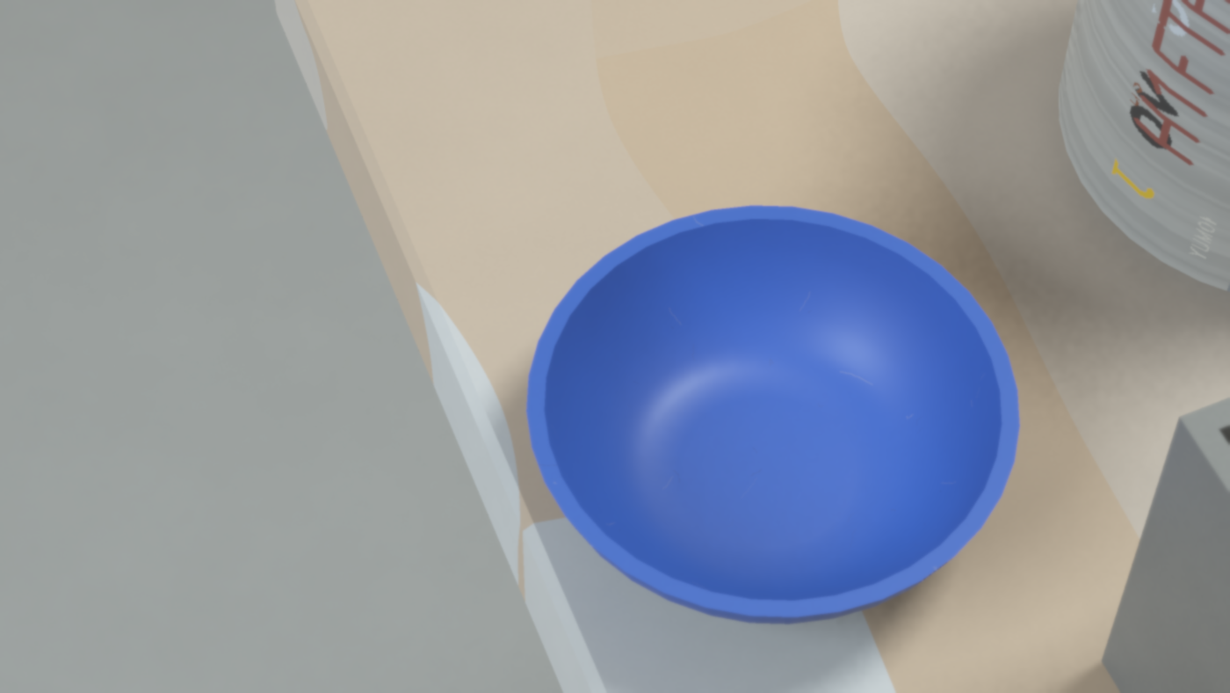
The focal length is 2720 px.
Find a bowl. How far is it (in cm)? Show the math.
Position in the image: (772, 413)
Endpoints: (526, 407), (1019, 421)
Size in the image = √((1019 − 526)² + (421 − 407)²) = 493 px
True size ≈ 8.2 cm
Depth = focal length × true size ÷ size in the image = 2720 × 8.2 ÷ 493 = 45.2 cm
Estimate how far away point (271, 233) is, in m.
1.43
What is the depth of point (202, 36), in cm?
151.1
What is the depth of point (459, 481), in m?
1.35
